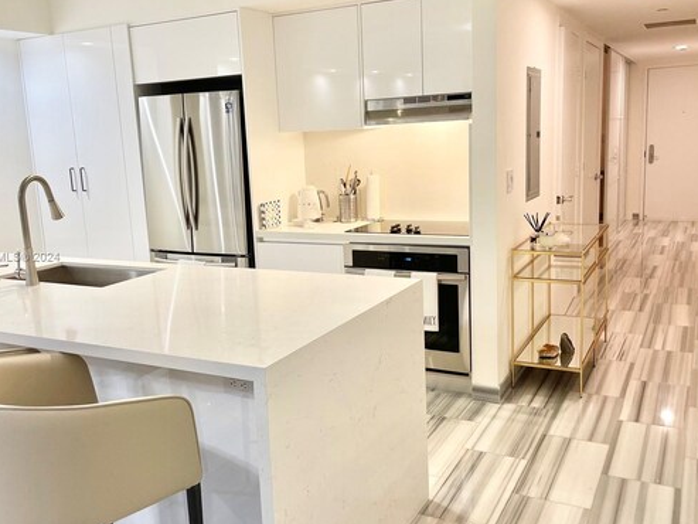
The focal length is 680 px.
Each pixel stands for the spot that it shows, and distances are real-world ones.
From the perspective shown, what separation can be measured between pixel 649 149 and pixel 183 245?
7811 millimetres

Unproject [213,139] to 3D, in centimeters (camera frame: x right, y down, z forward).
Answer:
(-83, -75, 417)

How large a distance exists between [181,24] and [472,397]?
280 centimetres

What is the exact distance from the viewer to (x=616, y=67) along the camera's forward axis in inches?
325

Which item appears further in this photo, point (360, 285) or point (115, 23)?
point (115, 23)

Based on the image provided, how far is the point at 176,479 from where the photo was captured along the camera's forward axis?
5.61ft

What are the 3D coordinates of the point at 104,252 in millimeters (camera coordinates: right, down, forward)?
(-1717, -65, 4746)

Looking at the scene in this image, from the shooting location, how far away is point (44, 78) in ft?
15.3

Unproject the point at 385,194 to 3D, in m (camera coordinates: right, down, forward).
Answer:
(0.24, -0.45, 4.56)

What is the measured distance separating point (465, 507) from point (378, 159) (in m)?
2.48

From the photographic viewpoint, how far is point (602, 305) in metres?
5.55

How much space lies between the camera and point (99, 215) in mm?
4693

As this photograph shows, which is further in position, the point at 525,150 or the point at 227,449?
the point at 525,150

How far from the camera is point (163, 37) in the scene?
421 cm

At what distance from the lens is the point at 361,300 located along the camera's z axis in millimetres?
2247

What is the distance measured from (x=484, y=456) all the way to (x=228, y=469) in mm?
1425

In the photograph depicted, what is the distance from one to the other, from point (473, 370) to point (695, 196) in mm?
7513

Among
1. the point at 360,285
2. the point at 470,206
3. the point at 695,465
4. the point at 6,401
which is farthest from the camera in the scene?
the point at 470,206

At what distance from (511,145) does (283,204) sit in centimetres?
151

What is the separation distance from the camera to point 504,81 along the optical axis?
3567mm

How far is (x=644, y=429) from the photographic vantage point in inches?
132

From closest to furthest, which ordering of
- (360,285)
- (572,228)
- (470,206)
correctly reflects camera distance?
(360,285) < (470,206) < (572,228)

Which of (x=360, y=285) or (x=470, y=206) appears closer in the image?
(x=360, y=285)
